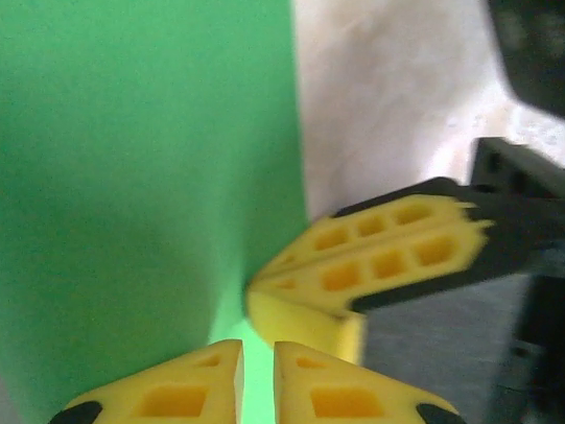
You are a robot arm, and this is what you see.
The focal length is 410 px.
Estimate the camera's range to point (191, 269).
The distance from the camera to point (191, 269) is 10.3 cm.
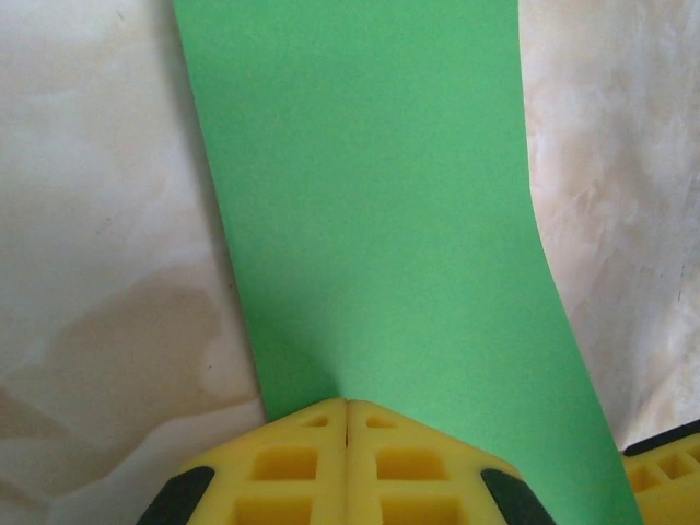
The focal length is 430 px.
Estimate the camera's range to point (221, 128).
The distance from the camera to point (221, 128) is 7.3 cm.
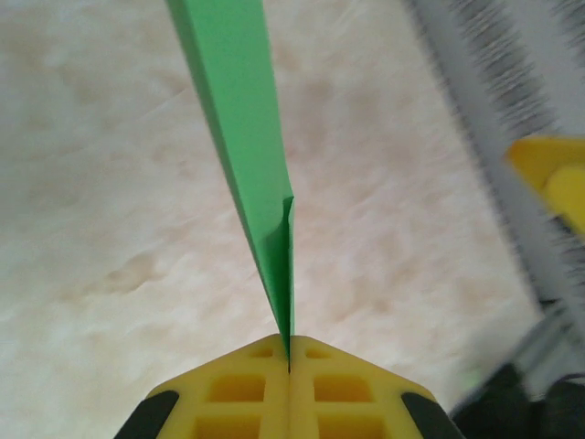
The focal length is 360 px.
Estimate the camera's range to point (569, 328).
The distance from the camera to point (569, 328) is 64.2 cm.
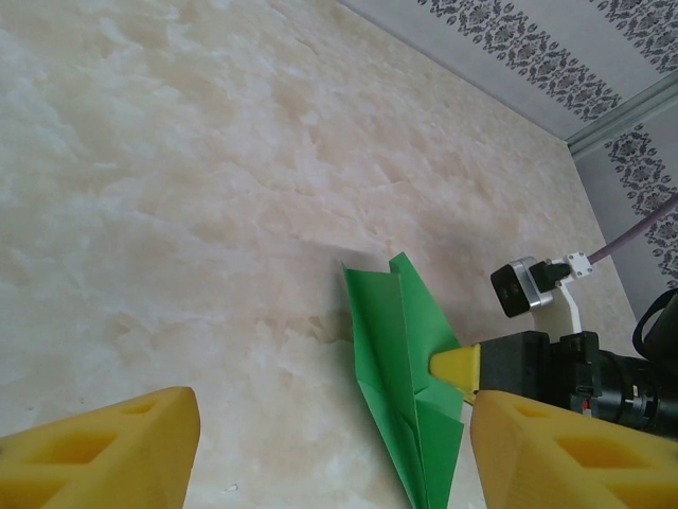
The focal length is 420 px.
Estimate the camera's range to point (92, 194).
The distance from the camera to point (92, 194) is 25.4 cm.
